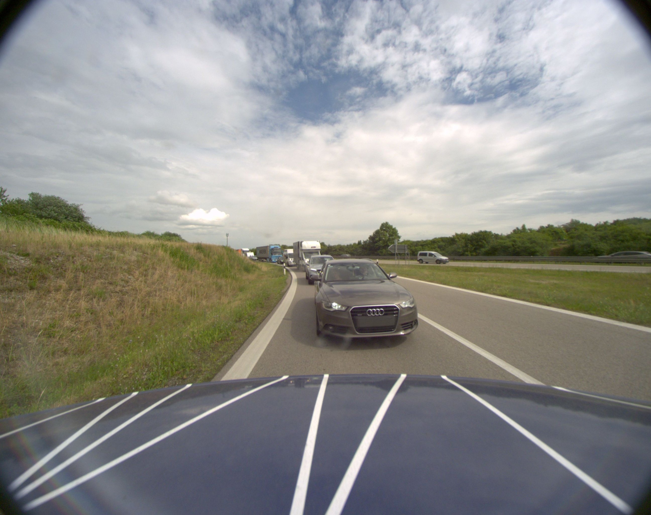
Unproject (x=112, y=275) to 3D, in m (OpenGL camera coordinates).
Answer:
(-7.29, -0.54, -7.78)

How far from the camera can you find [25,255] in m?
6.27

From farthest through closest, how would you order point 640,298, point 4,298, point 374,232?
point 374,232 → point 640,298 → point 4,298

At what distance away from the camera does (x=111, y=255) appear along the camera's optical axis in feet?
29.5

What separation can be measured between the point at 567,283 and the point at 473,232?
4728cm

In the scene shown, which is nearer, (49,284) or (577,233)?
(49,284)

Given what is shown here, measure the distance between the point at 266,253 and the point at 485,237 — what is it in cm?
5181

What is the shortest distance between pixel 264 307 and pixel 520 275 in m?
20.9

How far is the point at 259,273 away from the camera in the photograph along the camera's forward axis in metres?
20.8

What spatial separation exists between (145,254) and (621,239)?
6211 centimetres

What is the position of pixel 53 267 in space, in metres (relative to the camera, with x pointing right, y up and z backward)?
(-7.68, -0.22, -6.43)

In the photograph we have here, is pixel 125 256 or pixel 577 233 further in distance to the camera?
pixel 577 233

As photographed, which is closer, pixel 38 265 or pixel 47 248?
pixel 38 265

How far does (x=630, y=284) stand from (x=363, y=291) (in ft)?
64.2

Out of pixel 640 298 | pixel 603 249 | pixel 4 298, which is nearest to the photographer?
pixel 4 298

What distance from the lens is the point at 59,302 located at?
5535 mm

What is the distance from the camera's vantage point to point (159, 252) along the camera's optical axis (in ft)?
39.0

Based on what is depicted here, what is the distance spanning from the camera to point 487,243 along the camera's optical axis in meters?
51.5

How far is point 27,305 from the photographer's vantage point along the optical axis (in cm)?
497

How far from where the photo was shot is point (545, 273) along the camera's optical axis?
60.3 feet

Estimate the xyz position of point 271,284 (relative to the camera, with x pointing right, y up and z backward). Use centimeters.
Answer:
(-336, -151, -1392)

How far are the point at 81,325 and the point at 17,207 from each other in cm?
5450

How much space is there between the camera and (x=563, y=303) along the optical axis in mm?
6902
